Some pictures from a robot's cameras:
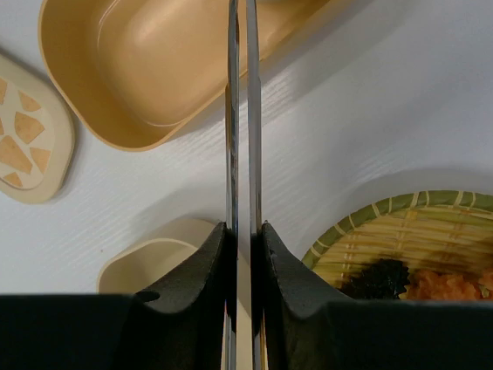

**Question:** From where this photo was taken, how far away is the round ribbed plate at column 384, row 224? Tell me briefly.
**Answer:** 19.7 cm.

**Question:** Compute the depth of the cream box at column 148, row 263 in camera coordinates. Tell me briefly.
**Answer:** I'd estimate 26.5 cm.

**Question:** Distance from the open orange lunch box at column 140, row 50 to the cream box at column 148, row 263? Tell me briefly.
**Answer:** It's about 15.5 cm.

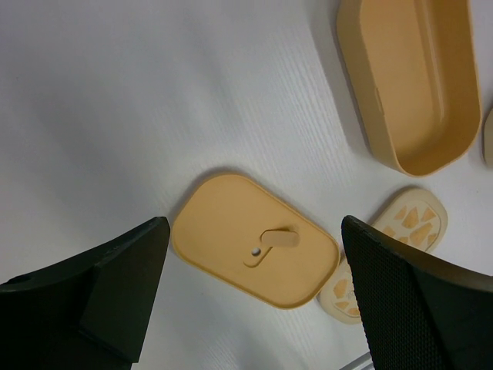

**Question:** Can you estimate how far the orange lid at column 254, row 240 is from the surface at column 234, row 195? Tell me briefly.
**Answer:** Looks like 5.4 cm.

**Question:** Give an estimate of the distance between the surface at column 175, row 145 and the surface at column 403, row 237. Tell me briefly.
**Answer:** Straight line: 28.2 cm.

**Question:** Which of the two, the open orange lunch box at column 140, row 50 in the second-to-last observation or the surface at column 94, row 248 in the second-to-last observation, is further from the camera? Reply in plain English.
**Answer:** Farther: the surface at column 94, row 248 in the second-to-last observation

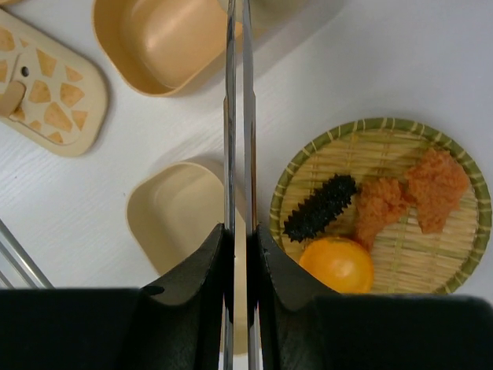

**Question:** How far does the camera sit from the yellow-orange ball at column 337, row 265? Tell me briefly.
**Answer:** 25.4 cm, roughly.

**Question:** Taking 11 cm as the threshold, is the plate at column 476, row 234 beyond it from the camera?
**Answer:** yep

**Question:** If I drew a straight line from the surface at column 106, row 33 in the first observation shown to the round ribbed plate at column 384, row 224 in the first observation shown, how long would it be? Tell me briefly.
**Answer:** Approximately 21.0 cm.

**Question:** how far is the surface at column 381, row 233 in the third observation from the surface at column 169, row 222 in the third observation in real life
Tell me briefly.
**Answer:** Around 20.5 cm, point to point.

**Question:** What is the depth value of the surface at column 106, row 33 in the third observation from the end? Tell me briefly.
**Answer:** Roughly 22.0 cm from the viewpoint.

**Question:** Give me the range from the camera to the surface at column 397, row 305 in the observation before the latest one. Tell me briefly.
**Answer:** 9.1 cm or so.

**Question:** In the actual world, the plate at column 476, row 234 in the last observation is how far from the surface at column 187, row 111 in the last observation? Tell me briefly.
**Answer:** Roughly 27.0 cm in a straight line.

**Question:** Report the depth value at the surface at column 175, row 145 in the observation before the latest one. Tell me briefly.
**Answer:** That's 25.9 cm.

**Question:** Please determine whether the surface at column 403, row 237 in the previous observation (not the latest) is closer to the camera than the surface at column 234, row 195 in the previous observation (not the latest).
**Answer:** nope

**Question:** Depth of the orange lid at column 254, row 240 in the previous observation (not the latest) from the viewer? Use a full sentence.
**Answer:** The orange lid at column 254, row 240 in the previous observation (not the latest) sits about 30.5 cm away.

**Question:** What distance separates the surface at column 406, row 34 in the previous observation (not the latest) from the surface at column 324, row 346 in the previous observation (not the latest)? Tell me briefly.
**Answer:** It comes to 37.2 cm.

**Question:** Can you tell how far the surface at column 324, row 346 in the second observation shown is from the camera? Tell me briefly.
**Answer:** I'd estimate 38.9 cm.

